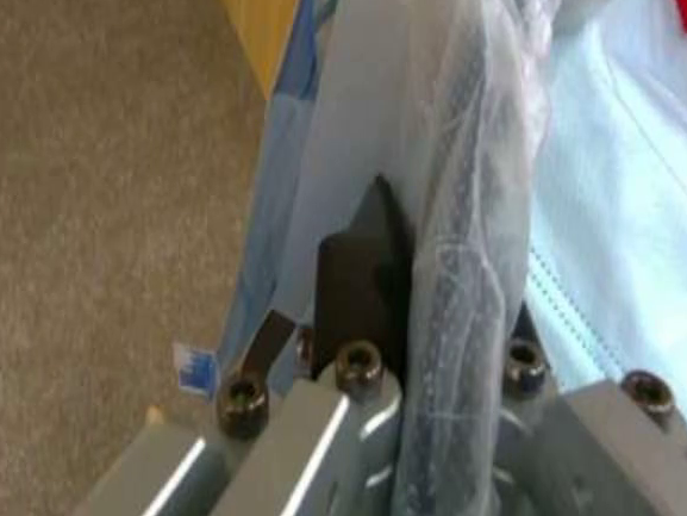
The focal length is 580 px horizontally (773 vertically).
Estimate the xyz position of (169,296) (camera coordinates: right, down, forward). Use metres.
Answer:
(-0.137, 0.022, 0.459)

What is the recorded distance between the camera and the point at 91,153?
0.486 m

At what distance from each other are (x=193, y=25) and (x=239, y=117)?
0.089 m

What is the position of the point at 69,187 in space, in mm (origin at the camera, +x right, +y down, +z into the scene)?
(-223, -43, 471)

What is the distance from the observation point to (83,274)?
451 millimetres

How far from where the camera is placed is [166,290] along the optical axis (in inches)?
18.09

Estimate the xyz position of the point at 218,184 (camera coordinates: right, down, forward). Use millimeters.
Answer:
(-108, -48, 500)

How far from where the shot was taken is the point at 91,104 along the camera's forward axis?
0.501 metres

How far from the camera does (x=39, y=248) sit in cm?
45.0

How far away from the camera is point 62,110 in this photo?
19.44 inches

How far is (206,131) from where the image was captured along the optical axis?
51.6 centimetres

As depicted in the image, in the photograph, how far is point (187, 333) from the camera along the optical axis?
0.452m

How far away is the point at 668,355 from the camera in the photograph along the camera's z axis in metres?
0.137
